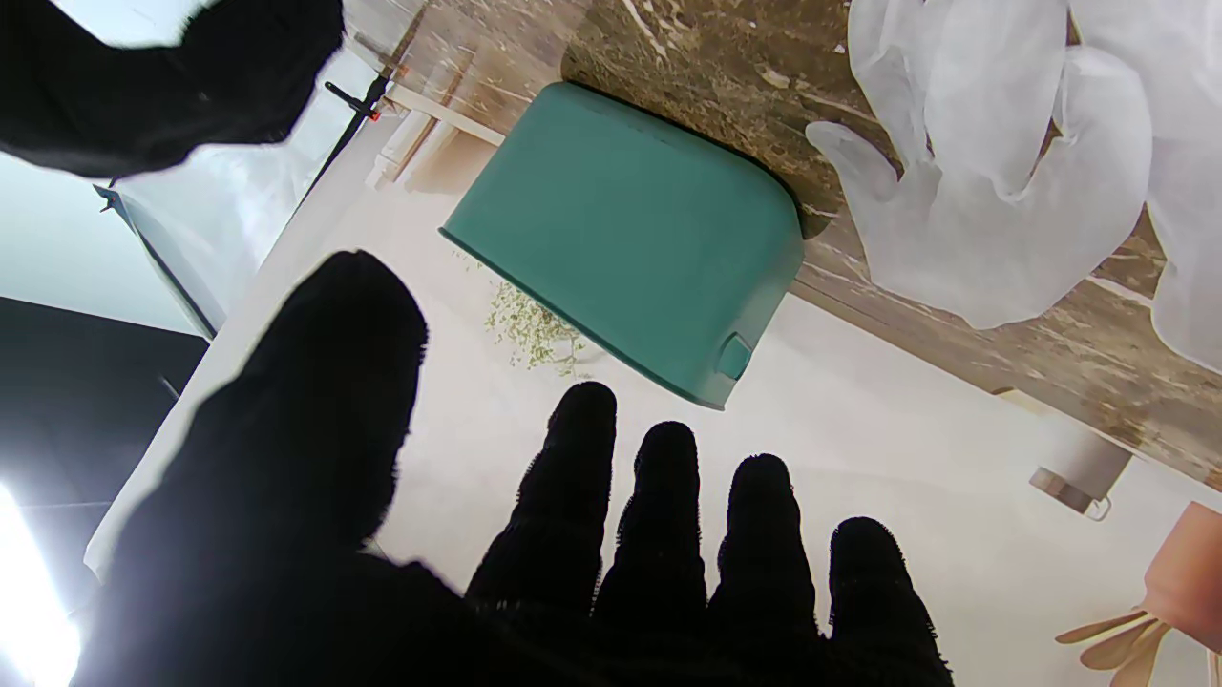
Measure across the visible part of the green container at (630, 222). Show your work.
Real size: about 14.4 cm
Edges: (577, 326), (702, 138)
Size in the image = sqrt((702 - 577)^2 + (326 - 138)^2) = 226 px
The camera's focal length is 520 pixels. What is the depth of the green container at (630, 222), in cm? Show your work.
Depth = focal length * real size / size in the image = 520 * 14.4 / 226 = 33.1 cm
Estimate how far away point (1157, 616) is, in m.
0.426
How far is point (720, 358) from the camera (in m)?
0.346
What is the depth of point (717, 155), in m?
0.326
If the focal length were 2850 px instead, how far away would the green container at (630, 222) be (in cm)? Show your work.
Depth = focal length * real size / size in the image = 2850 * 14.4 / 226 = 181.6 cm
